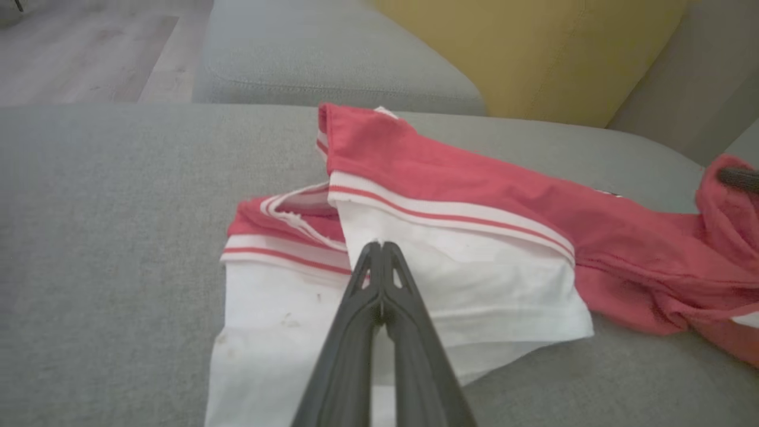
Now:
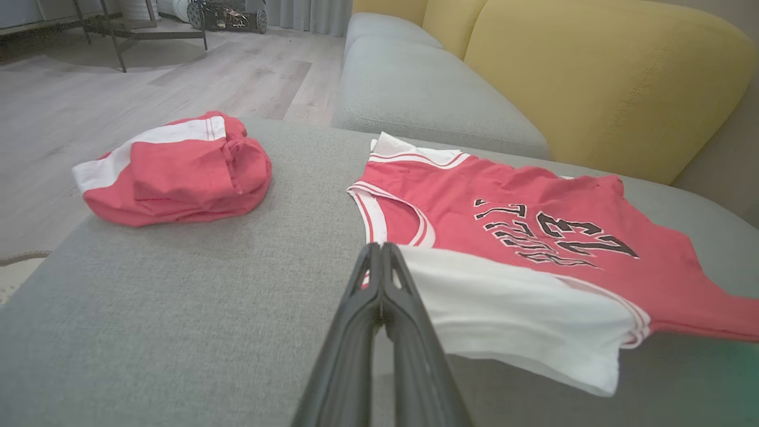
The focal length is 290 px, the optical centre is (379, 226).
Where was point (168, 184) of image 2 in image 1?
out of view
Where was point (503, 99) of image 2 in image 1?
[421, 42]
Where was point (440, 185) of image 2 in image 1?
hidden
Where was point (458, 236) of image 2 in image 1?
hidden
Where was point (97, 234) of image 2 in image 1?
out of view
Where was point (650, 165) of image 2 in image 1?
[590, 109]
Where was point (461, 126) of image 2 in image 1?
[377, 80]
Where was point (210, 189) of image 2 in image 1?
out of view
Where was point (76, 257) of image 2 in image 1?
out of view
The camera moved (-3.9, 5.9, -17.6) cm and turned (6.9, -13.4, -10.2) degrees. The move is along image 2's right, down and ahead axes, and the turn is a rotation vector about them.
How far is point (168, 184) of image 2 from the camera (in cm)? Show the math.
In image 1: out of view, so can't triangulate
Depth by eye ≈ 24.4 cm
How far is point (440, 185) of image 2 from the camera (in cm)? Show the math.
In image 1: hidden, so can't triangulate
Depth by eye ≈ 36.5 cm
